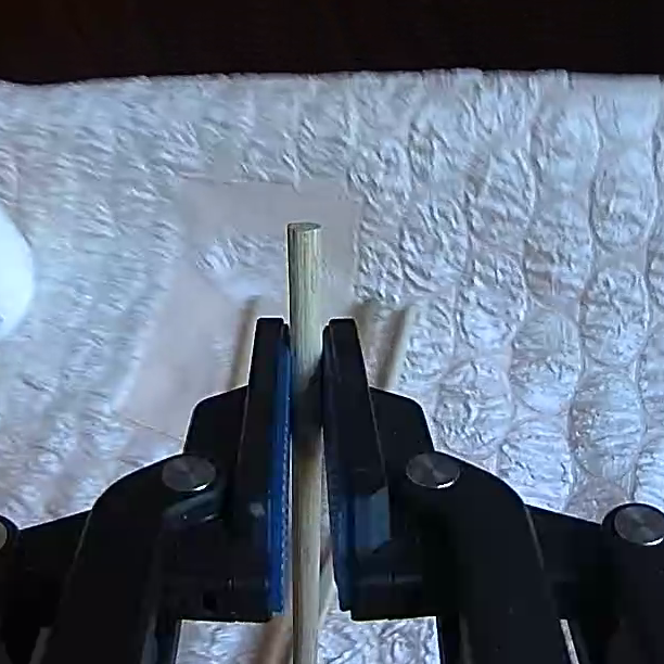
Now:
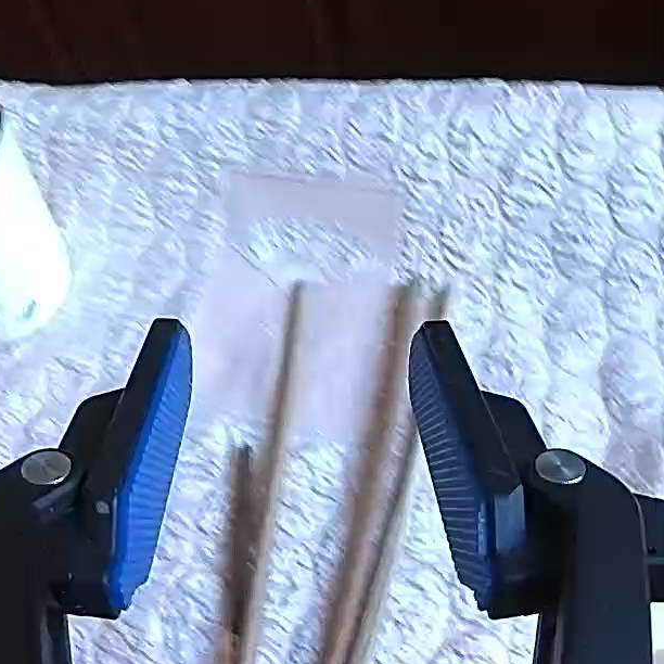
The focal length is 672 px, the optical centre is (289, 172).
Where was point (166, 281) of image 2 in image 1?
[124, 294]
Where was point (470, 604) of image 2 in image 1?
[399, 660]
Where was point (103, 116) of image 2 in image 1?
[63, 120]
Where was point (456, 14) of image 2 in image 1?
out of view
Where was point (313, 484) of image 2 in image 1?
hidden
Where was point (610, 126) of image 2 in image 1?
[594, 126]
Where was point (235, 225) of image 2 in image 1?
[191, 235]
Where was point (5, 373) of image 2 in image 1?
out of view
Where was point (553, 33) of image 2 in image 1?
out of view
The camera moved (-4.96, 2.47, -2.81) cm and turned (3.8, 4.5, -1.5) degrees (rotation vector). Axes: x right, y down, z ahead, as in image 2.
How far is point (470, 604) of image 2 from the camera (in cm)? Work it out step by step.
Match in image 1: (399, 660)
Lens distortion: too large to triangulate
Depth by eye ≈ 21.3 cm
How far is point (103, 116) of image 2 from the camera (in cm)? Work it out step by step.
Match in image 1: (63, 120)
Lens distortion: too large to triangulate
Depth by eye ≈ 40.3 cm
